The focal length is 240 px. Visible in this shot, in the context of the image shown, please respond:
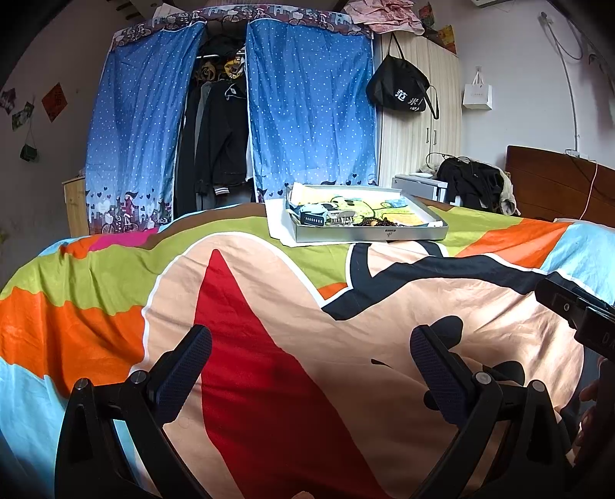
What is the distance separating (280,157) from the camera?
1059 millimetres

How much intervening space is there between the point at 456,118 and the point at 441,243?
139.2cm

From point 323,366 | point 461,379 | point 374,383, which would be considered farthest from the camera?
point 323,366

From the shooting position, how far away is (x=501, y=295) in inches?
12.28

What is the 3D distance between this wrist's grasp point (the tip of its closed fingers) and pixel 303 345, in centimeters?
15.6

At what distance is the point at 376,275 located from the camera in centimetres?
38.7

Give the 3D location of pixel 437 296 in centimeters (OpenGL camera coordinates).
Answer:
(21.5, -6.3, -34.9)

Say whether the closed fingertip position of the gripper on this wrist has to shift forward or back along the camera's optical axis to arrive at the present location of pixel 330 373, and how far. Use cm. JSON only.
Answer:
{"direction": "forward", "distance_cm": 8.1}

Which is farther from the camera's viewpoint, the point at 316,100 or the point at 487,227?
the point at 316,100

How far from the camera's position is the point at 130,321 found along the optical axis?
0.261 meters

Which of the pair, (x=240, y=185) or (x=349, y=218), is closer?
(x=349, y=218)

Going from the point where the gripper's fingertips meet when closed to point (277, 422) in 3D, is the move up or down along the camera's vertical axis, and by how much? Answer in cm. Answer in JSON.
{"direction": "down", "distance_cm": 10.5}

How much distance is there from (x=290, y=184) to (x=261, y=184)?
14.7 centimetres

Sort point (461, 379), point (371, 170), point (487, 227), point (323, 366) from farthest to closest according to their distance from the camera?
point (371, 170)
point (487, 227)
point (323, 366)
point (461, 379)

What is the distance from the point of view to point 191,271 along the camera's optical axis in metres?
0.340

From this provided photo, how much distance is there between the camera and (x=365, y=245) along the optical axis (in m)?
0.437

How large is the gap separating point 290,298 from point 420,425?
252mm

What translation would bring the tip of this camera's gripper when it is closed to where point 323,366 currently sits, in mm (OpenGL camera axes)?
(15, -76, -93)

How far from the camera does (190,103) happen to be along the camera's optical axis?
0.855 metres

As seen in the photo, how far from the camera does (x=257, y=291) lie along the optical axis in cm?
34.3

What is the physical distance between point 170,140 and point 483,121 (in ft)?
6.118

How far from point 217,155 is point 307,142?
44.5 cm

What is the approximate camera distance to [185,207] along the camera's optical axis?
1.043 metres

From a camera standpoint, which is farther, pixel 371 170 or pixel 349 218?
pixel 371 170

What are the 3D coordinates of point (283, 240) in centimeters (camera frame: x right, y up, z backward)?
(-4.6, 3.3, -42.1)

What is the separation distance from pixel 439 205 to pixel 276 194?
0.742 metres

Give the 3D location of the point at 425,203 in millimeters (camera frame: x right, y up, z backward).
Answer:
(374, 177, -679)
